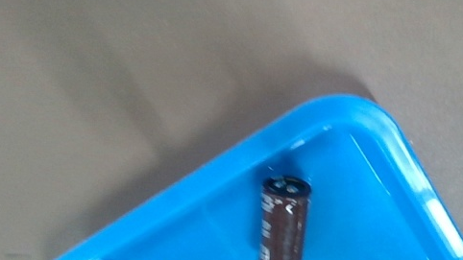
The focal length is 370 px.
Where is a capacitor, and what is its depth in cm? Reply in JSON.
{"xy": [283, 230], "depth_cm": 21.2}
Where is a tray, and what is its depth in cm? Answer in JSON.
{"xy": [426, 208], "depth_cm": 19.9}
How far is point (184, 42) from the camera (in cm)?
21.2
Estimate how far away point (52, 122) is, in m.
0.23
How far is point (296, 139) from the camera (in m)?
0.19
